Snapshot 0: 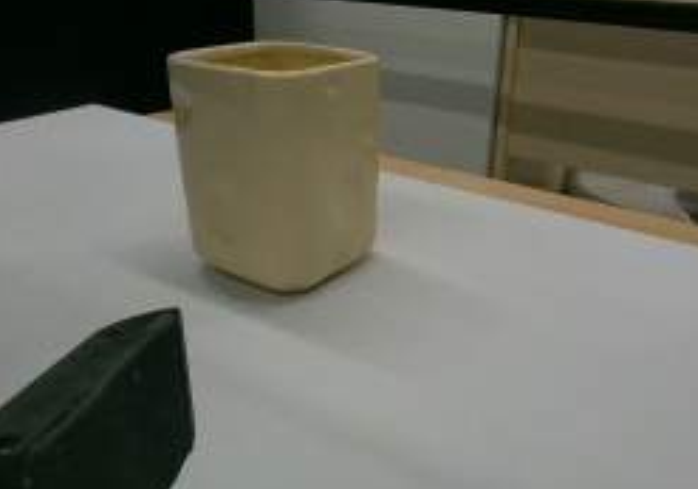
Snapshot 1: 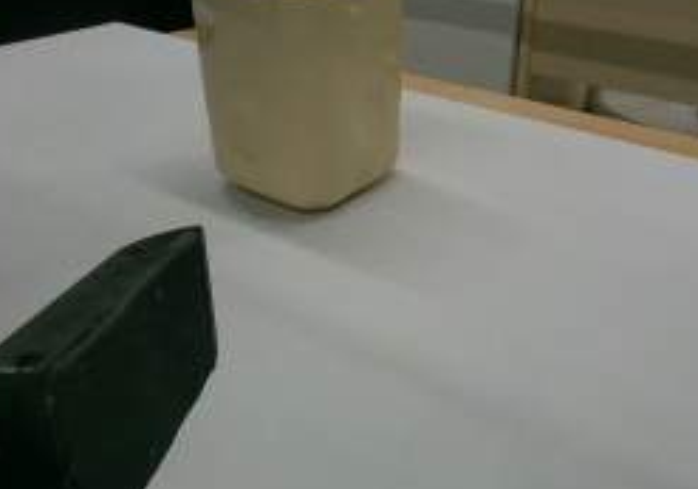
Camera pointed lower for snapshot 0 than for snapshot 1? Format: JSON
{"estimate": "no"}
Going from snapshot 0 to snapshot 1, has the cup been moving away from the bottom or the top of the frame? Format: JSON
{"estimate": "the bottom"}
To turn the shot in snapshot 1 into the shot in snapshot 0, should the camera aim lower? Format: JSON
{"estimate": "no"}
